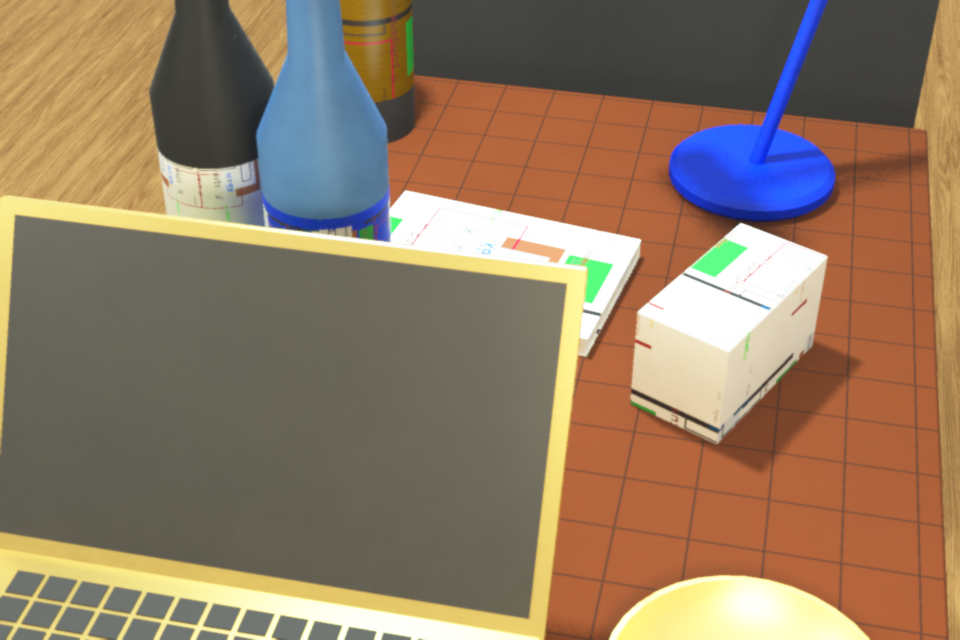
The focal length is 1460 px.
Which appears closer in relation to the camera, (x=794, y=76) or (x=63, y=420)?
(x=63, y=420)

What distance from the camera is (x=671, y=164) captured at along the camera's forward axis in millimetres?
1161

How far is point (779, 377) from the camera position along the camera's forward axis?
3.160 feet

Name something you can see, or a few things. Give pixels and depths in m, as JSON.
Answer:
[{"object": "box", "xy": [726, 331], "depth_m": 0.884}]

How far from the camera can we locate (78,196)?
2.672 m

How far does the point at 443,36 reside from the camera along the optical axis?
1.511 metres

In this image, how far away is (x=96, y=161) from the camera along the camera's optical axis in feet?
9.098

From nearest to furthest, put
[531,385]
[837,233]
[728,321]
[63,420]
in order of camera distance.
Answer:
1. [531,385]
2. [63,420]
3. [728,321]
4. [837,233]

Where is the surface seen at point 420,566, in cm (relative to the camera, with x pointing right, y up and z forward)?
(-3.2, -13.1, 77.9)

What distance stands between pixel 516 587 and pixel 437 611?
4.6cm

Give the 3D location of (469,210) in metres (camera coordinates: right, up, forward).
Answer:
(-0.008, 0.083, 1.103)

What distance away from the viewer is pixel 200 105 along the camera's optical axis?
867 mm

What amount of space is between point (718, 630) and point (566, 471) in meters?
0.155

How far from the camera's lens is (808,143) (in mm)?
1181

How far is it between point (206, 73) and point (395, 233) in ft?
0.822

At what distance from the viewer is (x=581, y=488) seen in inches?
34.72

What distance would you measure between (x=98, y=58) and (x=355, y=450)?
2.536m

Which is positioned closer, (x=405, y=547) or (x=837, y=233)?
(x=405, y=547)
